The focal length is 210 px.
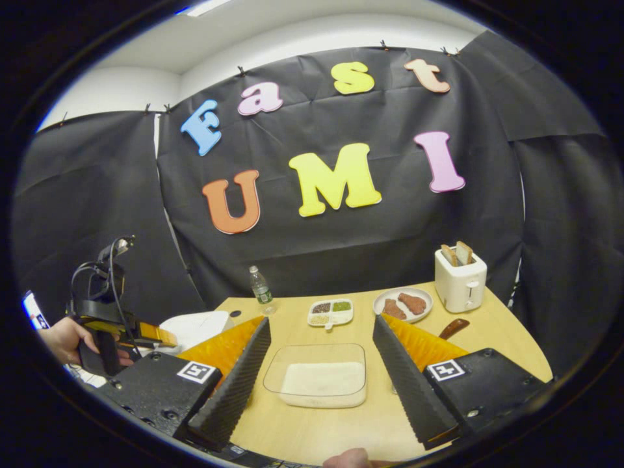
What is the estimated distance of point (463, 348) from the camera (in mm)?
329

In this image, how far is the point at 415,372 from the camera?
0.063 m

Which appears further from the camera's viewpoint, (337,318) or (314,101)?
(314,101)

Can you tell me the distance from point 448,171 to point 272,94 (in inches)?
36.86

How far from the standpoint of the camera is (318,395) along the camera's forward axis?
0.311 metres

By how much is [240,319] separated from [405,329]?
2.555 feet

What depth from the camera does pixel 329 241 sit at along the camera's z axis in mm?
870

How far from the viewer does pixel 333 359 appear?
0.416 meters

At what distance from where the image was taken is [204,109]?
863 mm

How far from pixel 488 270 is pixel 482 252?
123mm

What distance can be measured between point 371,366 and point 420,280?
553 millimetres

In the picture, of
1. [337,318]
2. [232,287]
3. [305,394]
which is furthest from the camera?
[232,287]

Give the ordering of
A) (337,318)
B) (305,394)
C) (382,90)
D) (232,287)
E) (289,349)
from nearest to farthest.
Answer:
(305,394) < (289,349) < (337,318) < (382,90) < (232,287)

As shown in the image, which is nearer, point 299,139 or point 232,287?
point 299,139

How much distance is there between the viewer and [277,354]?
0.481m

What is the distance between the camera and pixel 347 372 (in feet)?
1.212

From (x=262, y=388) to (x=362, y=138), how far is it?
3.451 feet

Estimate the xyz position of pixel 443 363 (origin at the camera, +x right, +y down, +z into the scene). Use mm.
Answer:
(56, 63, 59)

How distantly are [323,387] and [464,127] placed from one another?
1.207 metres

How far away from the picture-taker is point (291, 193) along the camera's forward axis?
0.887 meters

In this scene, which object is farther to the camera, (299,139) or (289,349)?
(299,139)

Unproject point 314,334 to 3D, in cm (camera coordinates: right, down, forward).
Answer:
(0.5, 35.2, 57.8)

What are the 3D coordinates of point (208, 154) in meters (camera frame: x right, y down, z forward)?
(-0.539, -0.469, 0.912)
